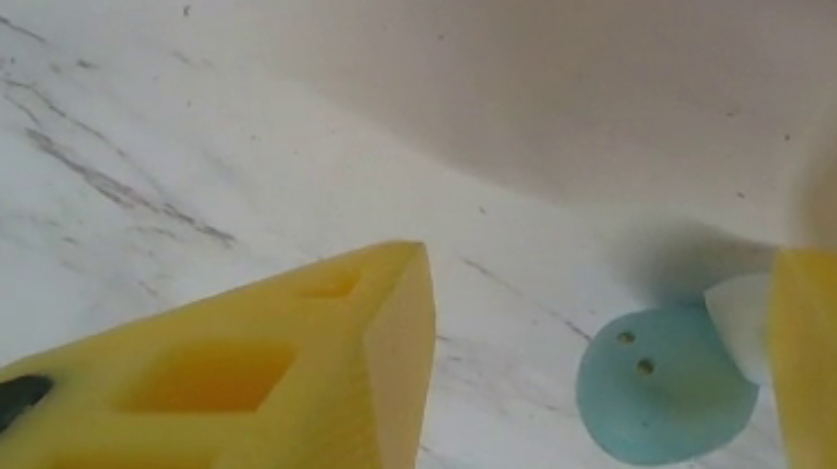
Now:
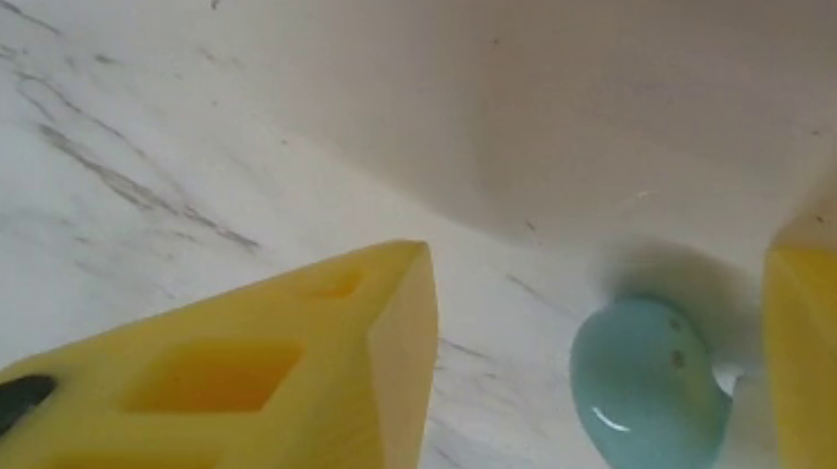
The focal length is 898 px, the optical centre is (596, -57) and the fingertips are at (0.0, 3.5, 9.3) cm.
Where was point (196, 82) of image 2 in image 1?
[171, 84]
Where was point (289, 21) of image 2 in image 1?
[256, 24]
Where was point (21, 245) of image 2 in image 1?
[10, 247]
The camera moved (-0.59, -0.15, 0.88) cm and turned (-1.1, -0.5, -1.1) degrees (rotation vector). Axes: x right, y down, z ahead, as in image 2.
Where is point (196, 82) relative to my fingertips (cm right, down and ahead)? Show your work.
Match in image 1: (171, 84)
Lens distortion: small
Corrected for the turn = (171, 84) rotated by (1.1, 0.5, 1.1) degrees = (179, 58)
Parallax in y = 58 - 82 = -24 px
Pixels from centre = 58 - (-57) = 115 px
Depth = (focal length * move down - pixels from centre * move ahead) / parallax = (898 * (-0.15) - 115 * 0.88) / (-24) = (-134.7 - 101.2) / (-24) = -235.9 / (-24) = 9.8 cm
Right of the camera = (x - centre x) * depth / focal length = (196 - 596) * 9.8 / 898 = -4.4 cm
Down from the camera = (y - centre y) * depth / focal length = (82 - (-57)) * 9.8 / 898 = 1.5 cm
From the fingertips = (right, down, depth) - fingertips = (-4.4, 1.5, 9.8) - (0.0, 3.5, 9.3) = (-4.4, -2.0, 0.5) cm
Between the fingers? maybe
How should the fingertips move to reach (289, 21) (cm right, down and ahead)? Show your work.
Match in image 1: (256, 24)
Lens distortion: small
Corrected for the turn = (256, 24) rotated by (1.1, 0.5, 1.1) degrees = (264, 0)
Parallax in x = 264 - 289 = -25 px
Pixels from centre = 264 - 596 = -332 px
Depth = (focal length * move right - pixels from centre * move ahead) / parallax = (898 * (-0.59) - (-332) * 0.88) / (-25) = (-529.82 - (-292.16)) / (-25) = -237.66 / (-25) = 9.5 cm
Right of the camera = (x - centre x) * depth / focal length = (289 - 596) * 9.5 / 898 = -3.2 cm
Down from the camera = (y - centre y) * depth / focal length = (21 - (-57)) * 9.5 / 898 = 0.8 cm
From the fingertips = (right, down, depth) - fingertips = (-3.2, 0.8, 9.5) - (0.0, 3.5, 9.3) = (-3.2, -2.7, 0.2) cm
Between the fingers? no
